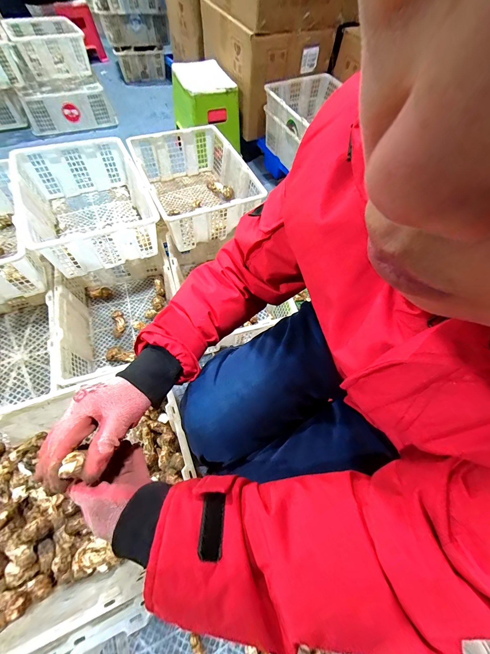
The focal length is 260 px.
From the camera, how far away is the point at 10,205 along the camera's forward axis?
907mm

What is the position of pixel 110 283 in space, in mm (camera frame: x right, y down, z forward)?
(-519, -166, 985)

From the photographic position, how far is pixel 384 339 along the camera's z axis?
194 mm

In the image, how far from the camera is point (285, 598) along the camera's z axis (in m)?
0.203

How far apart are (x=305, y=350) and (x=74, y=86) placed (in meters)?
1.823

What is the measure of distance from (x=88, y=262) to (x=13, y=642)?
0.772 metres

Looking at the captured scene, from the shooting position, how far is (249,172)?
0.888 metres

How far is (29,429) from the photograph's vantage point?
534 millimetres

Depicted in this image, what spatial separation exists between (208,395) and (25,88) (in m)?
1.740

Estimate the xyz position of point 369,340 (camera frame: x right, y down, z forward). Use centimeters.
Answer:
(10.0, 1.1, 20.6)

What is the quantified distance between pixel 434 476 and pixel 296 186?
0.268 metres

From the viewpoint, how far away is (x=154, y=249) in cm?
86.9

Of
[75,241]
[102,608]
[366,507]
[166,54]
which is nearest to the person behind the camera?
[366,507]

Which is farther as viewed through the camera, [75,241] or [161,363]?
[75,241]

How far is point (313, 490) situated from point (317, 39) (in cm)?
169.6

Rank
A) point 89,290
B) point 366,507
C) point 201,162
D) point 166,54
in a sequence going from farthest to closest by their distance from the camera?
point 166,54 → point 201,162 → point 89,290 → point 366,507

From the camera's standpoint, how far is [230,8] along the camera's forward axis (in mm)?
1119

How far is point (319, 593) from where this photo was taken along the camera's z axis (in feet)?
0.636

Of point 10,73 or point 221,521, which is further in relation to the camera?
point 10,73

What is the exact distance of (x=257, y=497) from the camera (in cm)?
25.2

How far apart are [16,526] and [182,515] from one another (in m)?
0.451

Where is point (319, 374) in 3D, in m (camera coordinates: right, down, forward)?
(0.114, 0.073, 0.394)

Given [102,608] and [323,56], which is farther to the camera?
[323,56]
